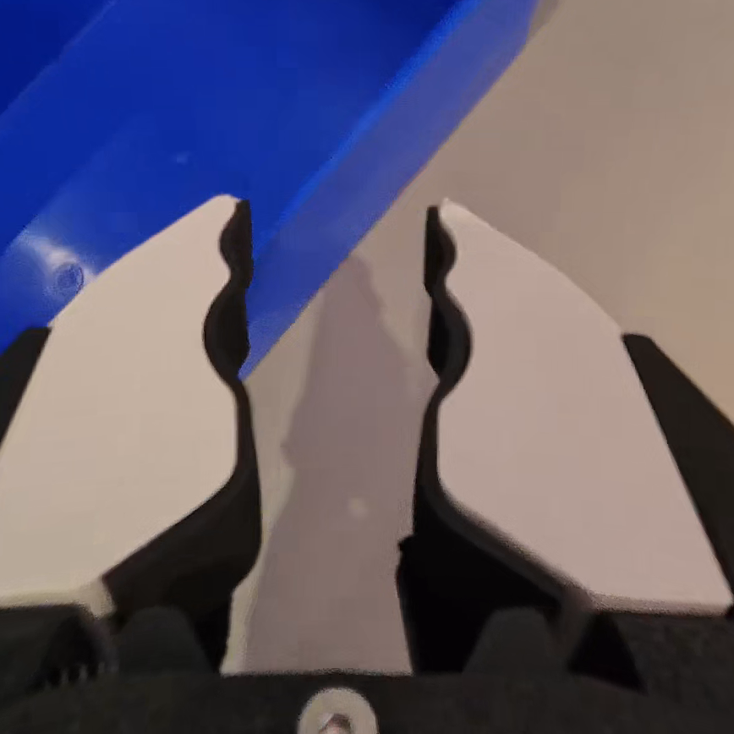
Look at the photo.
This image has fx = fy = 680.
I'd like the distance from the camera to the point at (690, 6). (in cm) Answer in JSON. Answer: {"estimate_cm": 28.0}
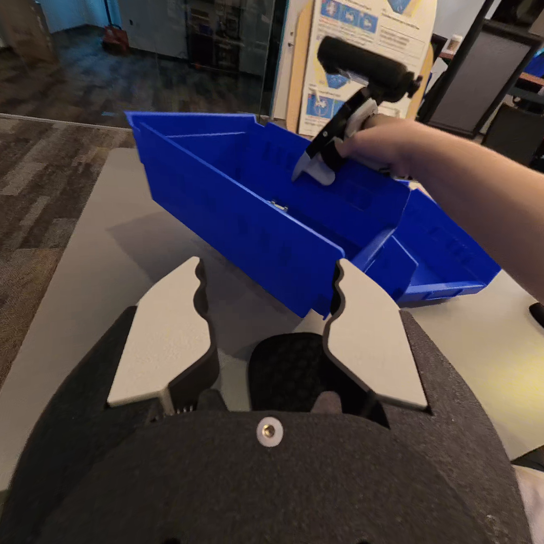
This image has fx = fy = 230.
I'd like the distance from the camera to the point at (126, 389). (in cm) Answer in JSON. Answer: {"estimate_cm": 6.0}
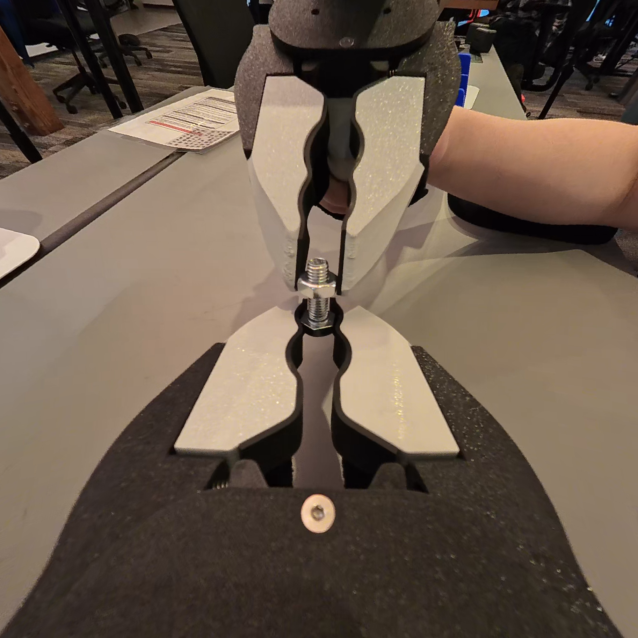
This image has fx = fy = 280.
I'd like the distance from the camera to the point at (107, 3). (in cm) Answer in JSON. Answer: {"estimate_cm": 340.0}
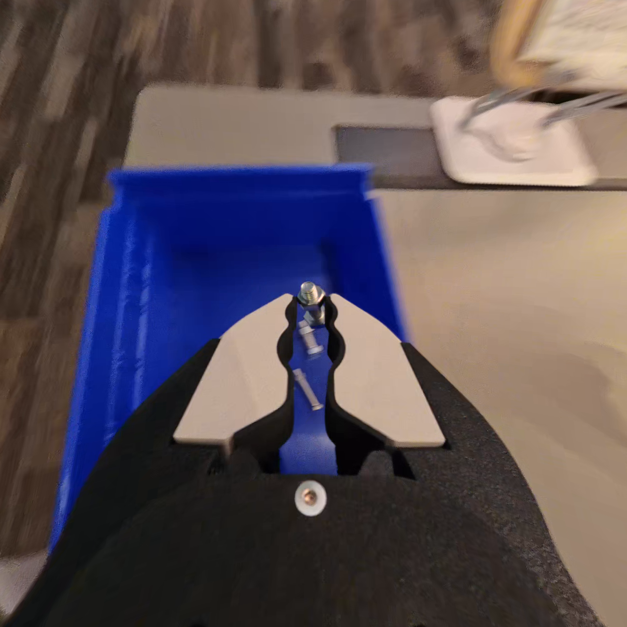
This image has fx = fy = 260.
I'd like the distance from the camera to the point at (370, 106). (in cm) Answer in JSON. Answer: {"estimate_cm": 40.4}
